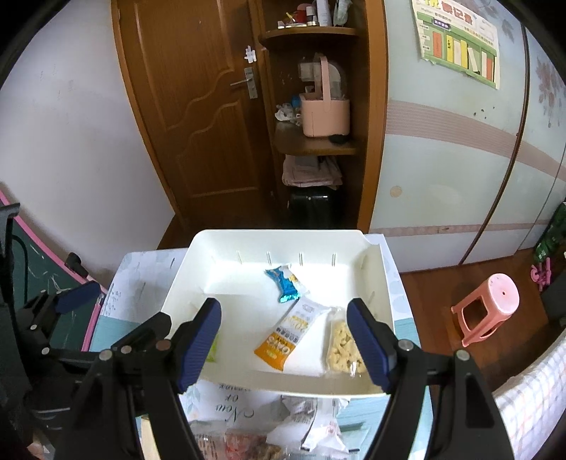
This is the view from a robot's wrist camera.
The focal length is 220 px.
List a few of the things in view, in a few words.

White bin, snack packets, pink stool, door, calendar

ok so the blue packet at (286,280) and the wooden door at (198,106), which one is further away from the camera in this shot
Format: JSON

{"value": "wooden door"}

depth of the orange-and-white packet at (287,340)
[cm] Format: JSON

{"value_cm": 29.2}

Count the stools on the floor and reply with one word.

One

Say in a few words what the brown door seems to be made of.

Brown wood

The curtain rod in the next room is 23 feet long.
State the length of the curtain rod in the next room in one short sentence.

The curtain rod is 23 feet long.

